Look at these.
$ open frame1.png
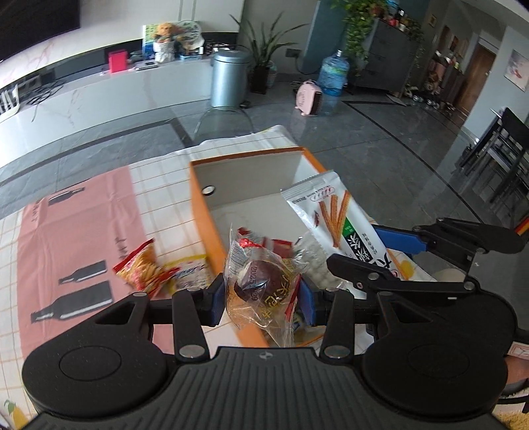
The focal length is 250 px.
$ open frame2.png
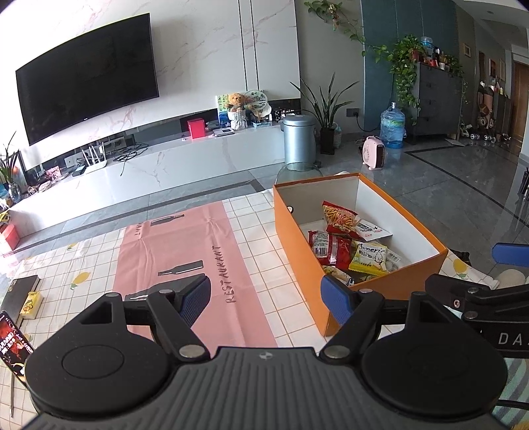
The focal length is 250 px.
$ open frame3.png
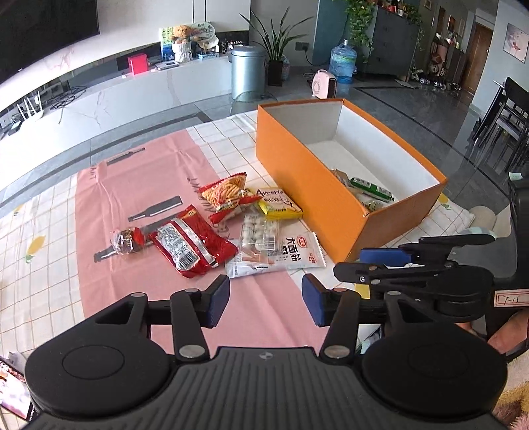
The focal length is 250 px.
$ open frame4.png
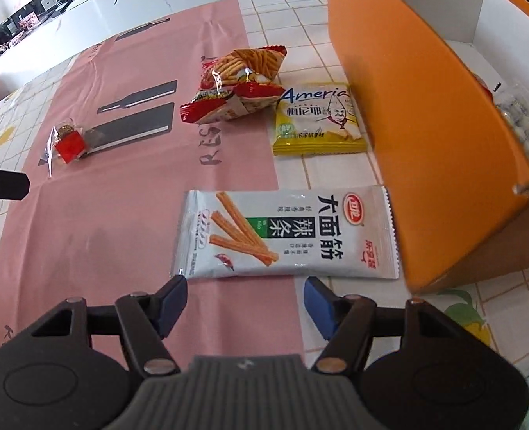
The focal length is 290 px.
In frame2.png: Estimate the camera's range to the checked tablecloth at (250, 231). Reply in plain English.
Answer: I'd estimate 57 centimetres.
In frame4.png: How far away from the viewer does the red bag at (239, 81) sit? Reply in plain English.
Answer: About 19 centimetres.
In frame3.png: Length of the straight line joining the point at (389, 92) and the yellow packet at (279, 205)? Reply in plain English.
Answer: It's about 264 centimetres.
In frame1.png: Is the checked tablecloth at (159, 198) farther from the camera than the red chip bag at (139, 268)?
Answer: Yes.
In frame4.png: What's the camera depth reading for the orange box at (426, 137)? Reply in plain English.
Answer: The camera is 12 centimetres from the orange box at (426, 137).
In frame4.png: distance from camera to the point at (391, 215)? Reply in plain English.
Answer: It's 18 centimetres away.
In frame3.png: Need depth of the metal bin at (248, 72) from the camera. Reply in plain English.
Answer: 149 centimetres from the camera.
